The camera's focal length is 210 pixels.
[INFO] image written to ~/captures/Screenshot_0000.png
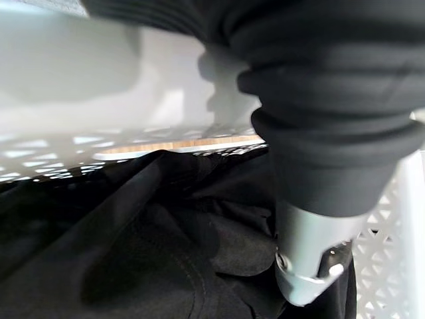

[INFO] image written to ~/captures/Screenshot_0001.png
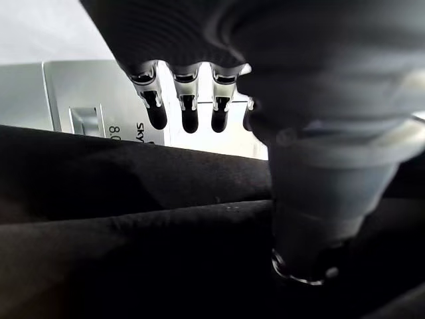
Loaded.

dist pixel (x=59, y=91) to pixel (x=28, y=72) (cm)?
~3.8 cm
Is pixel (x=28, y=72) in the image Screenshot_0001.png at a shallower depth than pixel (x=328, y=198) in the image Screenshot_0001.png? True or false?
false
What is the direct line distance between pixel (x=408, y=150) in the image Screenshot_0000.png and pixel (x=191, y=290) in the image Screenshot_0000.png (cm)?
roughly 9.8 cm
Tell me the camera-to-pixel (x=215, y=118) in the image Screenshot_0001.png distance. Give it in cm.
About 15.3 cm.
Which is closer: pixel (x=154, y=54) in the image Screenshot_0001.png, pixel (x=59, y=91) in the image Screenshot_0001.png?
Pixel (x=154, y=54) in the image Screenshot_0001.png is closest.
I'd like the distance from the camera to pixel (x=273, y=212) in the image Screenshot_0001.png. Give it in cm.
8.7 cm from the camera.
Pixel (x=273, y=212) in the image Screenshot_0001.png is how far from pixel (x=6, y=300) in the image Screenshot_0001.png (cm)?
About 11.7 cm.
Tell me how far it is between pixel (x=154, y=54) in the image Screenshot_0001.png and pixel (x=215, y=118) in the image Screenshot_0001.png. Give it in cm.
My estimate is 7.9 cm.
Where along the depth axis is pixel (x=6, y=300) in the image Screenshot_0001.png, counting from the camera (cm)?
I'd say 8.4 cm.
